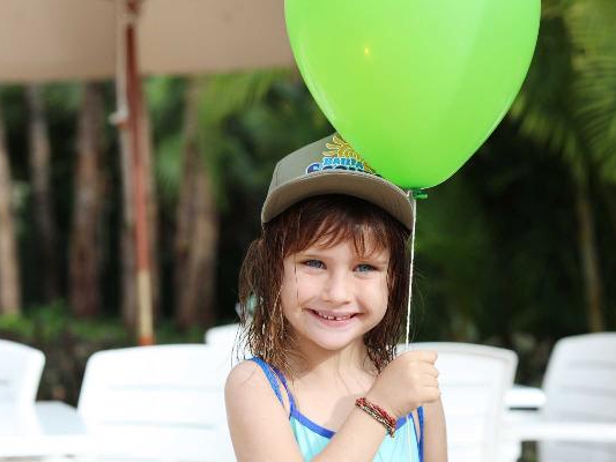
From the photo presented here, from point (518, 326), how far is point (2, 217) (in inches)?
353

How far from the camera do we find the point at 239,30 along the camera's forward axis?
17.3 ft

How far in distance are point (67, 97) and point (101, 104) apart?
311 cm

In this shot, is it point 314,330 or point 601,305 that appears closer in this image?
point 314,330

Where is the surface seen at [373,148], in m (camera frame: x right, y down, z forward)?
(0.11, -0.14, 1.98)

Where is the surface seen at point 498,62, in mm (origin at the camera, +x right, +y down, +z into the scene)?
(318, -280, 1944)

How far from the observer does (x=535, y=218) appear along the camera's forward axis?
753 cm

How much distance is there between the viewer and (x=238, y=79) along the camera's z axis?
23.9ft

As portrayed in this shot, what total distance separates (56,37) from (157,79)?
870 cm

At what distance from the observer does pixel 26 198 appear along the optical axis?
19795mm

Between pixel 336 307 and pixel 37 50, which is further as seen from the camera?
pixel 37 50

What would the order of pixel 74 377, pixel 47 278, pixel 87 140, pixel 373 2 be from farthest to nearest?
pixel 47 278 > pixel 87 140 > pixel 74 377 > pixel 373 2

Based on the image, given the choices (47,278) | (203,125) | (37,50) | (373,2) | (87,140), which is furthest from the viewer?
(47,278)

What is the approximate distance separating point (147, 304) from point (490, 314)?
3.42 m

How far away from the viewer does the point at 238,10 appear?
522 centimetres

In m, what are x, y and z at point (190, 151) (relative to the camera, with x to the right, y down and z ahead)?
(-1.25, -0.84, 12.39)

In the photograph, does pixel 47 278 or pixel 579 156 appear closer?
pixel 579 156

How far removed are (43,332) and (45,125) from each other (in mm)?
10442

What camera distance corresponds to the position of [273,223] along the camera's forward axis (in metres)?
2.00

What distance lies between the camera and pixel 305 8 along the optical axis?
1988 millimetres

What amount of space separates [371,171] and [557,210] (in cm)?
560

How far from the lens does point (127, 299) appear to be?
13214 mm

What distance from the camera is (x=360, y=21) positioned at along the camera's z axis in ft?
6.24
